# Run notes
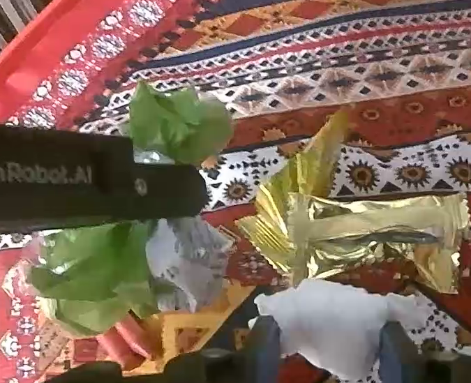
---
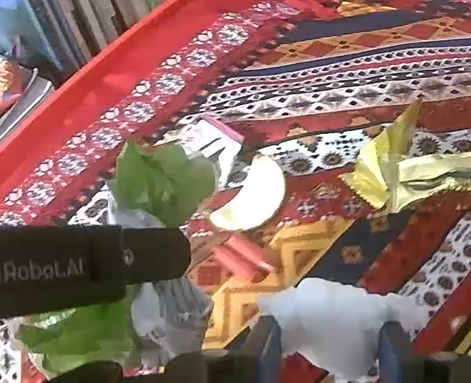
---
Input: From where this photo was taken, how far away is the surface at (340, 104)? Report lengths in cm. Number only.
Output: 40.4
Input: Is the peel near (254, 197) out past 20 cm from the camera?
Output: Yep
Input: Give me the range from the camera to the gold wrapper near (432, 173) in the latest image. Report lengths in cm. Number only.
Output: 29.8
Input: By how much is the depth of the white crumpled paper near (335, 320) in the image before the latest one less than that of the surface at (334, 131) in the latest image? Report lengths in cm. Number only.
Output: 24.2
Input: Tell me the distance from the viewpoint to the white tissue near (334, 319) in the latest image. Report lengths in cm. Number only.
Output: 13.6
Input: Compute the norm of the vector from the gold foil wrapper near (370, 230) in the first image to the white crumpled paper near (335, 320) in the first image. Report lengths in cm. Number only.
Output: 7.4
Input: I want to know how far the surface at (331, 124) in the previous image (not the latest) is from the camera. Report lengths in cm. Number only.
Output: 24.6
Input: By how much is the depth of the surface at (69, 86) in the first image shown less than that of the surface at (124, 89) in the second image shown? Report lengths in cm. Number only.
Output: 10.9
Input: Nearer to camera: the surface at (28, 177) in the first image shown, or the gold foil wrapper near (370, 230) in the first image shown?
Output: surface at (28, 177) in the first image shown
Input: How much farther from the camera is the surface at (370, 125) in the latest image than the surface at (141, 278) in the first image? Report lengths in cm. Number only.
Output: 17.9
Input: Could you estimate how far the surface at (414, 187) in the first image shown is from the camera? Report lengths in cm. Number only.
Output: 22.7
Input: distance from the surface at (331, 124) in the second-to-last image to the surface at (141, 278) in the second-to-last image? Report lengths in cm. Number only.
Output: 11.8
